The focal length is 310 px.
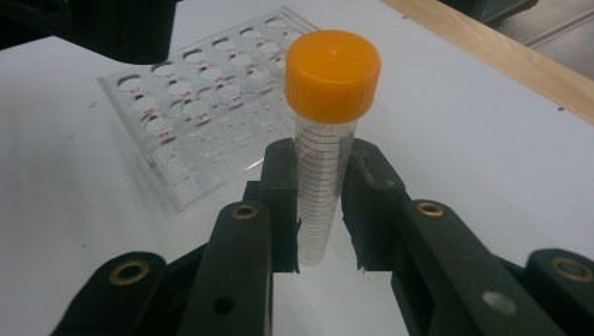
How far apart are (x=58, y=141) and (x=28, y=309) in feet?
0.467

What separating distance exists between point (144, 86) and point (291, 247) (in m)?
0.177

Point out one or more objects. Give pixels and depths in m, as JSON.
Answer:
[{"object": "orange-capped tube", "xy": [323, 168], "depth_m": 0.078}]

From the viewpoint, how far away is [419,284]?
67 mm

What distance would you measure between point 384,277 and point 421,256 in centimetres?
14.6

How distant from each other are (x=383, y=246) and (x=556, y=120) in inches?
11.51

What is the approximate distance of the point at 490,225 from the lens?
21.5cm

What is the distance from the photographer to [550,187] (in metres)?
0.232

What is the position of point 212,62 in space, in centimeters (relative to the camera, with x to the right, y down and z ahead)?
(-6.0, -7.5, 21.9)

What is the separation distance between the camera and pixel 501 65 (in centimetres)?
35.4

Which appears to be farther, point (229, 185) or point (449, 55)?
point (449, 55)

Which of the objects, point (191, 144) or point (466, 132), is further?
point (466, 132)

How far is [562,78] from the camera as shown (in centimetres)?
33.8

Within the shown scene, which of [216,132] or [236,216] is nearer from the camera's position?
[236,216]

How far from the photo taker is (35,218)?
0.730ft

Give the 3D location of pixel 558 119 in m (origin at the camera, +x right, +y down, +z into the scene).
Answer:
(0.234, -0.044, 0.273)

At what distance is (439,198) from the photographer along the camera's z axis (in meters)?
0.228

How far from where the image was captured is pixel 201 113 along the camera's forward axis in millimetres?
190
